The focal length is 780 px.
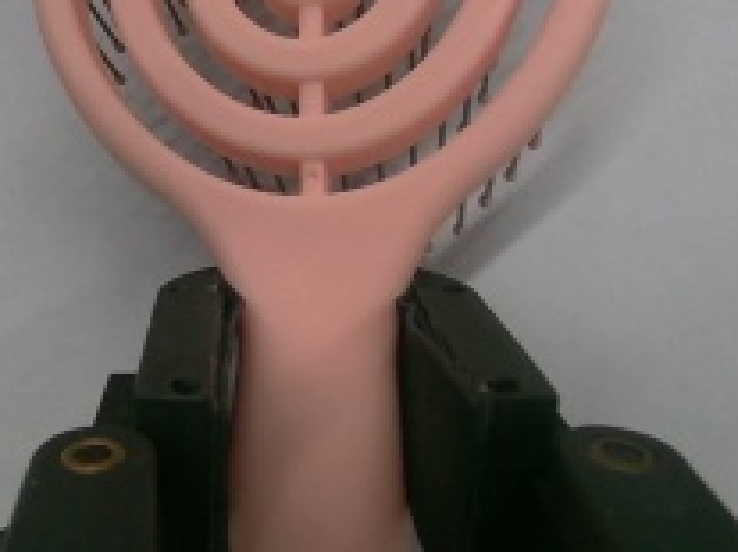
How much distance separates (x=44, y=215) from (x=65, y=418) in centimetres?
3.3

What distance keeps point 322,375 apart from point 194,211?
0.023 m

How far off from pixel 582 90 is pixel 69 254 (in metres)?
0.085

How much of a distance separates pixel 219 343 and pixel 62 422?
48 millimetres

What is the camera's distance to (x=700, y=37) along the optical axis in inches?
5.23

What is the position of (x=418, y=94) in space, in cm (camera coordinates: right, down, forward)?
(0.5, -1.9, 8.2)

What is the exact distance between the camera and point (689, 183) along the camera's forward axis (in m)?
0.126

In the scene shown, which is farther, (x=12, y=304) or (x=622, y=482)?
(x=12, y=304)

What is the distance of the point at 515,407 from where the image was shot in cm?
7.1

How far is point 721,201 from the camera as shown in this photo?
0.126 metres

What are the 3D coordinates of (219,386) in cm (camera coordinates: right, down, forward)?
(-1.5, 1.1, 7.3)

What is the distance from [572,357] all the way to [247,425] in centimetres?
5.5

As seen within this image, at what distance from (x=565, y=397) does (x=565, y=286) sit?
1.6 centimetres

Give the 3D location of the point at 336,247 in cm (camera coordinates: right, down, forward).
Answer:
(-0.4, -0.3, 8.4)

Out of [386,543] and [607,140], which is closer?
[386,543]

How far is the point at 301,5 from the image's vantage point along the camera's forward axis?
0.084 metres

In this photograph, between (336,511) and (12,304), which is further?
(12,304)

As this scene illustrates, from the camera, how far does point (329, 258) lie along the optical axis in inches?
3.29

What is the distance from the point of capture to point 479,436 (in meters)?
0.071

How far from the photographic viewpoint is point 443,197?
85 mm

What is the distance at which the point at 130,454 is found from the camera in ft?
0.212
